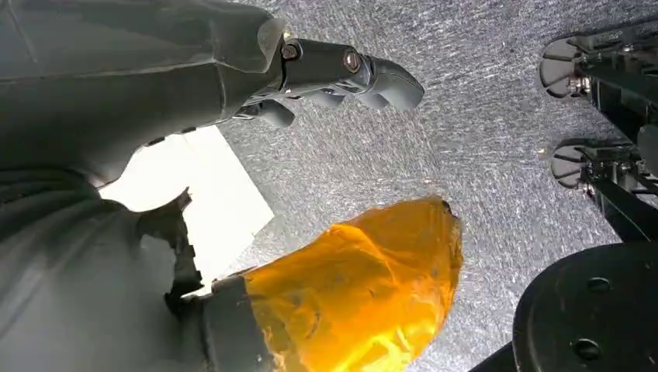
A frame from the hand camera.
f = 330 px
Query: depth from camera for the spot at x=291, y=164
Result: 1.137 m
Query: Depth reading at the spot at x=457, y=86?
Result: 0.666 m
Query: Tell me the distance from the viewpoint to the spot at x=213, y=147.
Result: 1.286 m
